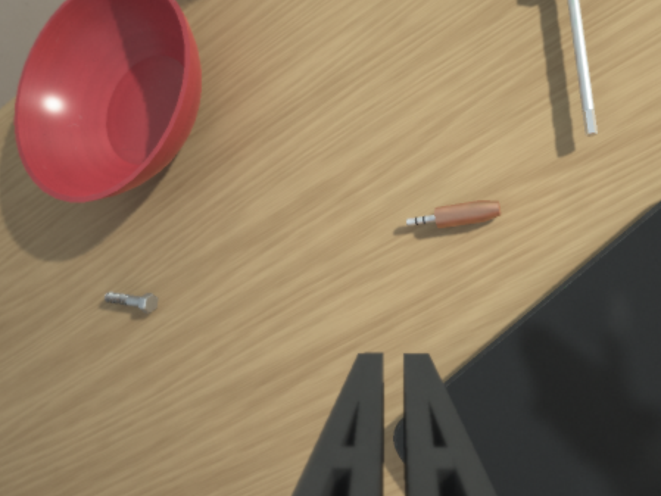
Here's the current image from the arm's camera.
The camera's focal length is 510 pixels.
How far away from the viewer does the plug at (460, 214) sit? roughly 20.9 cm
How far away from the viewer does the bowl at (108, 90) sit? roughly 32.1 cm
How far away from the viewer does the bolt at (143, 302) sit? roughly 28.3 cm
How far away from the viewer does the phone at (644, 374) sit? roughly 17.3 cm
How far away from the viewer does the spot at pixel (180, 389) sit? roughly 27.7 cm
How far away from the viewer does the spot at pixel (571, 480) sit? roughly 18.1 cm
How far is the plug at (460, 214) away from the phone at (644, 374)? roughly 8.9 cm
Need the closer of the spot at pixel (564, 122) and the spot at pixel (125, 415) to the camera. the spot at pixel (564, 122)
